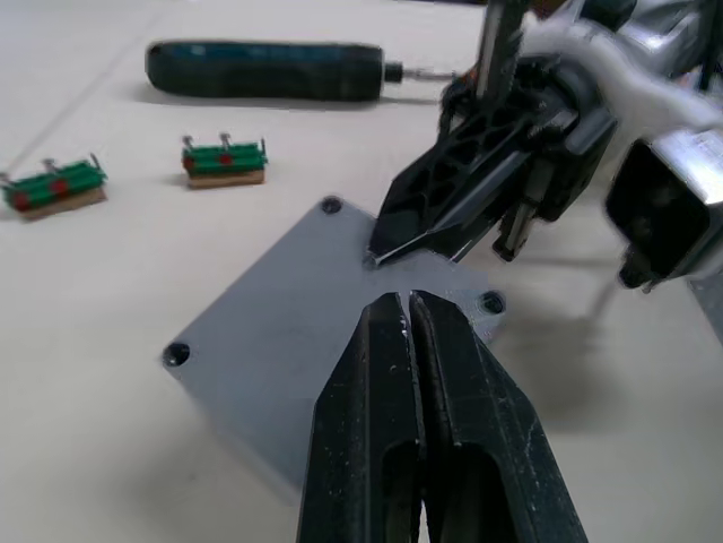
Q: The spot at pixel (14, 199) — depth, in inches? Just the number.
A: 9.2
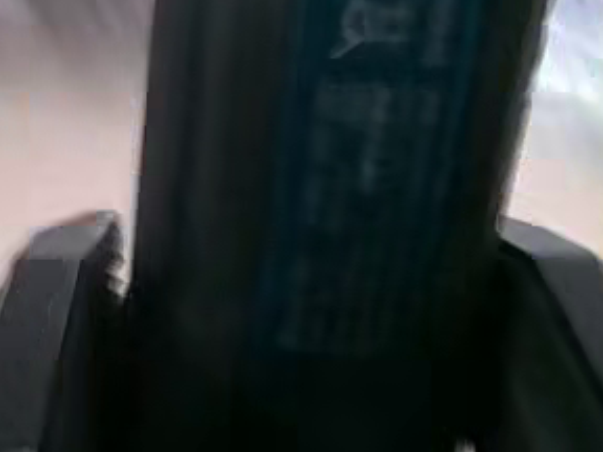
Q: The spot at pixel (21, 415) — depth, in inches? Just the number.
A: 2.4
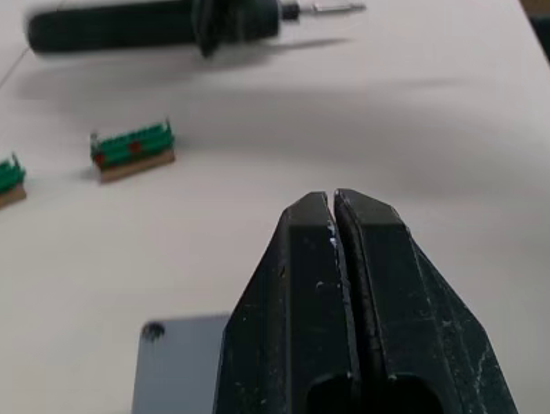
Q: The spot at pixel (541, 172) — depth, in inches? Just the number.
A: 12.2
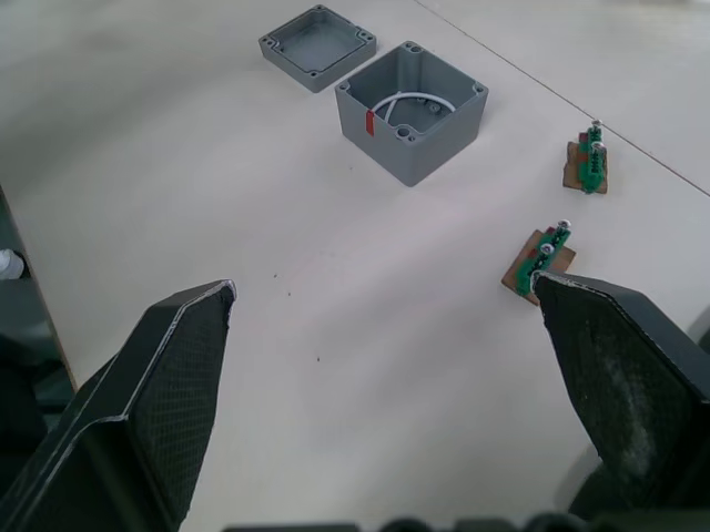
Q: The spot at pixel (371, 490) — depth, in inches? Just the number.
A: 8.4
